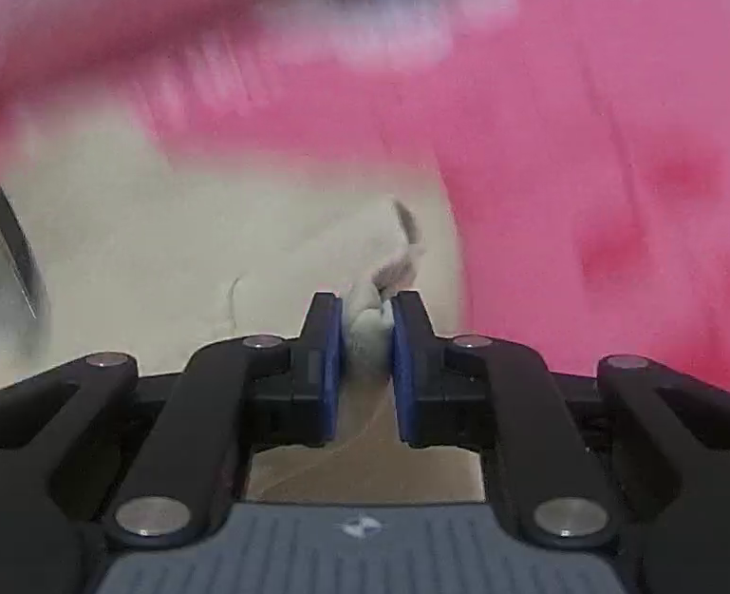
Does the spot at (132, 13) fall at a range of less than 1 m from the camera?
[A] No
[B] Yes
[B] Yes

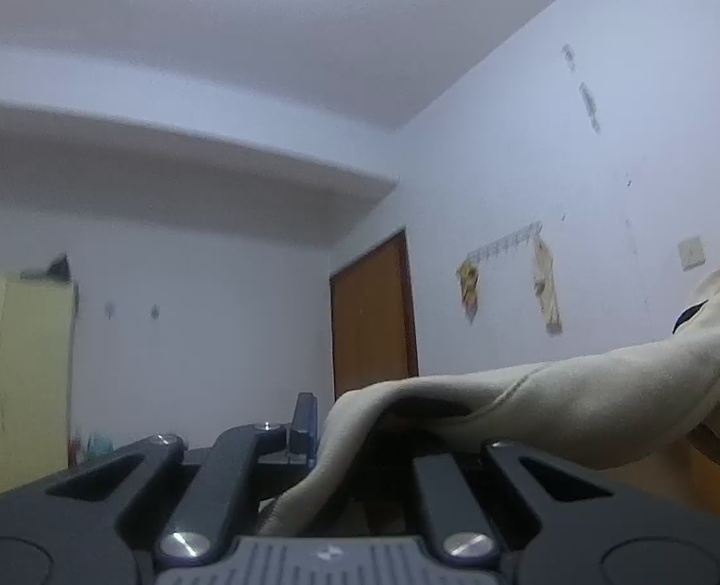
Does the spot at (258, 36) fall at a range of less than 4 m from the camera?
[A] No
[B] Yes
[B] Yes

